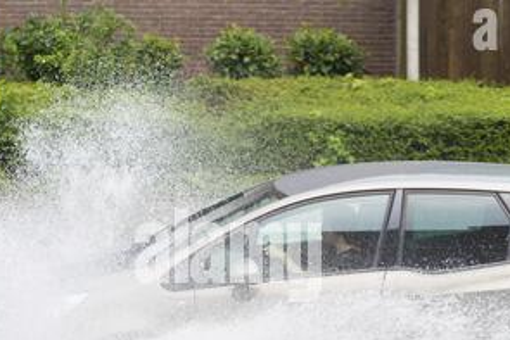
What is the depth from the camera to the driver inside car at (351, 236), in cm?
897.7
